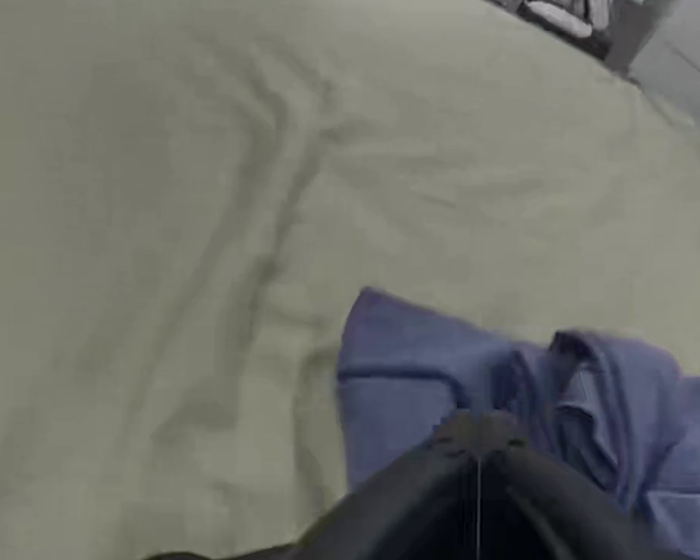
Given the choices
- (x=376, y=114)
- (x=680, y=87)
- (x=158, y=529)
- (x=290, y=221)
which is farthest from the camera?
(x=680, y=87)

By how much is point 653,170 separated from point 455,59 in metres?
0.312

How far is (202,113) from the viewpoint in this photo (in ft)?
0.841

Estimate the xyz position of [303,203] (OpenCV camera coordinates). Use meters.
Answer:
(-0.026, -0.040, 0.235)

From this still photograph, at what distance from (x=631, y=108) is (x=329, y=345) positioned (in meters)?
0.805

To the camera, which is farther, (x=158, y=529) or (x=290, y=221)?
(x=290, y=221)

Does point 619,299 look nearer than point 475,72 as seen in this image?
Yes

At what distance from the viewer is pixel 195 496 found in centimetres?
13.6

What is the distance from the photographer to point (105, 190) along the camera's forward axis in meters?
0.200

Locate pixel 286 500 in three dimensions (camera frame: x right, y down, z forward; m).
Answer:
(-0.026, 0.076, 0.144)

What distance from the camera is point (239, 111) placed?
0.268 metres

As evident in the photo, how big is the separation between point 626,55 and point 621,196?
318.6cm

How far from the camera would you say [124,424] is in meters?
0.143

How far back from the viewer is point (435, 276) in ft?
0.755

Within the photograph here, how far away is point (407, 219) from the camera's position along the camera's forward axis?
0.829ft

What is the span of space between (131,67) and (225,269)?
0.596 ft

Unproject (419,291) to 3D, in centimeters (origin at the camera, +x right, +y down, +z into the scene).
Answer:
(3.5, 0.6, 22.0)

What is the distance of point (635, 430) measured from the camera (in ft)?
0.513

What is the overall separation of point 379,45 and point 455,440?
41.8 cm

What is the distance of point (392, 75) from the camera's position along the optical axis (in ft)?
1.211

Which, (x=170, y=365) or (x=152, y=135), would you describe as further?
(x=152, y=135)

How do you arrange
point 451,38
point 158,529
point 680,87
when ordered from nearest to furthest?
point 158,529
point 451,38
point 680,87

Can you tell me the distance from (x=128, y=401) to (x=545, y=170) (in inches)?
13.87
